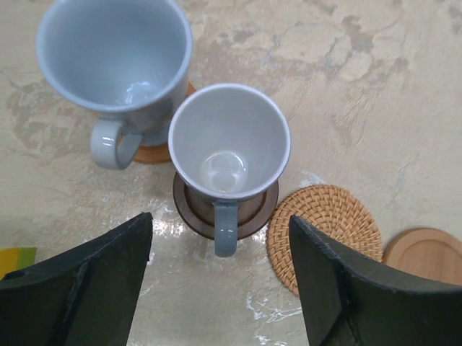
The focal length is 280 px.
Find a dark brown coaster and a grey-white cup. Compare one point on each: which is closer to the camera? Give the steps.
Dark brown coaster: pixel (255, 210), depth ≈ 23.6 cm
Grey-white cup: pixel (114, 55), depth ≈ 19.3 cm
Comparison: 19.3 < 23.6
Closer: grey-white cup
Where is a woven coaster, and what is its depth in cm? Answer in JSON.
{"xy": [328, 207], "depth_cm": 24.2}
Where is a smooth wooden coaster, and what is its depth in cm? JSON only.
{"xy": [148, 155], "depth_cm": 24.1}
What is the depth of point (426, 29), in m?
0.305
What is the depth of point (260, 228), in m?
0.233
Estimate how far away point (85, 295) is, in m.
0.080
